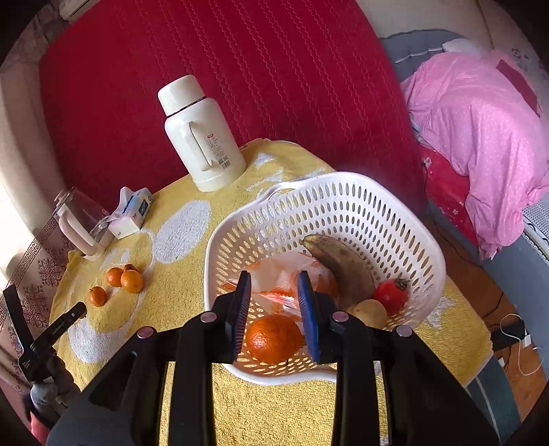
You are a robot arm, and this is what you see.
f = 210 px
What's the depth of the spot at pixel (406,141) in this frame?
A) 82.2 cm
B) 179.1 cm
A
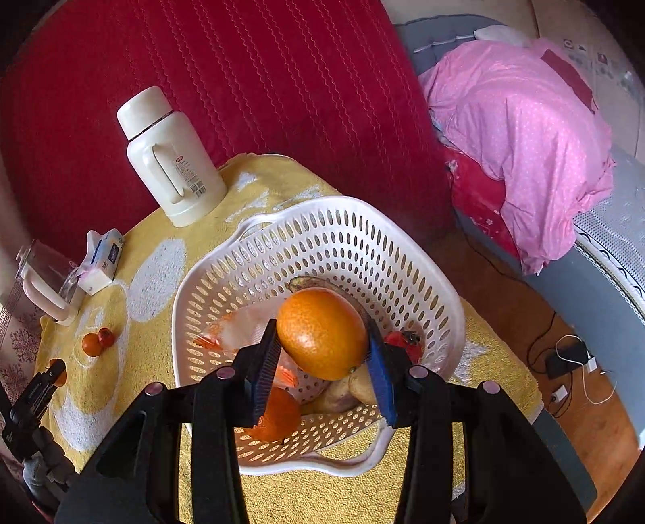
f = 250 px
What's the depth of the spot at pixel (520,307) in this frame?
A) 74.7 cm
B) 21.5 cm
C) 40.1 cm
A
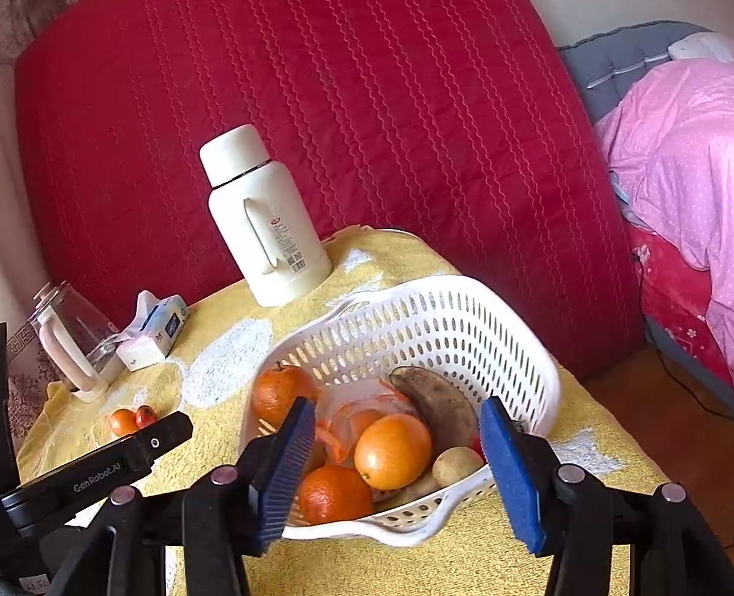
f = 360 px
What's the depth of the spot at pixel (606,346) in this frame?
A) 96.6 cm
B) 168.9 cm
A
